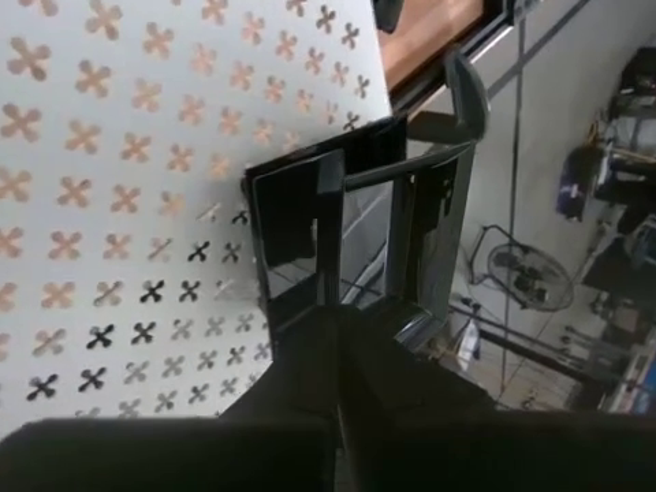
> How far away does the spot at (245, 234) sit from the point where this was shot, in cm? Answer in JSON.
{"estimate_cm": 12.5}
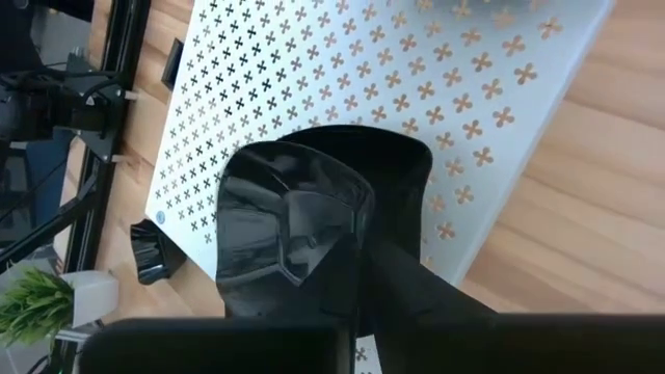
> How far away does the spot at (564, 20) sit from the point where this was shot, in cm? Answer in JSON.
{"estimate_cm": 11.0}
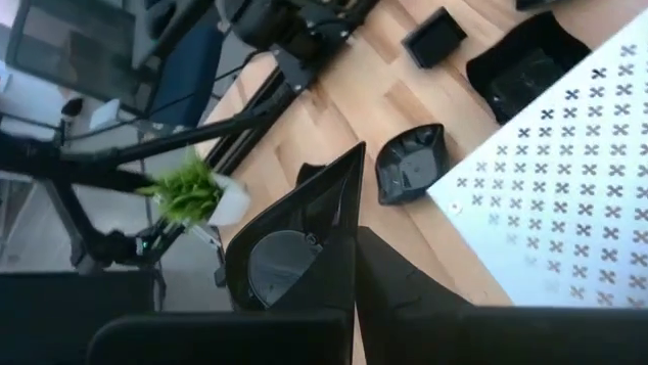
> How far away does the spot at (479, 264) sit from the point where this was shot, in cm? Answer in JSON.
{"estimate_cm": 33.0}
